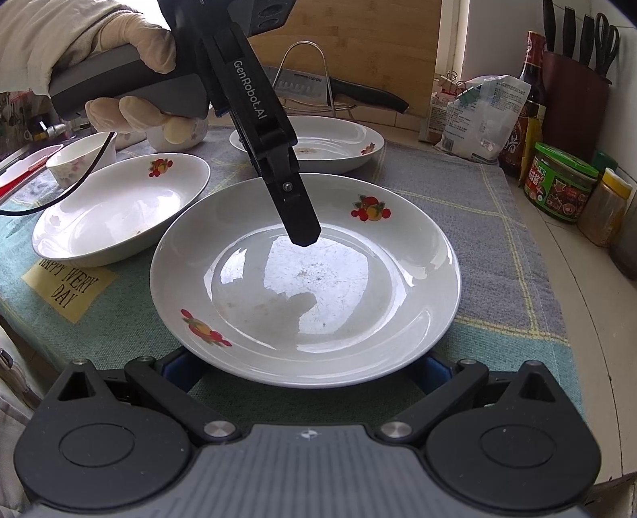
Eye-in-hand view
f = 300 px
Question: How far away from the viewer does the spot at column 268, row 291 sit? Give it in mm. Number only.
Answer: 175

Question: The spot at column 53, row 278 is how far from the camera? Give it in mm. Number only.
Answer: 175

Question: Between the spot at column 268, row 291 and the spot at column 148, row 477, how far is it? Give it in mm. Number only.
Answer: 141

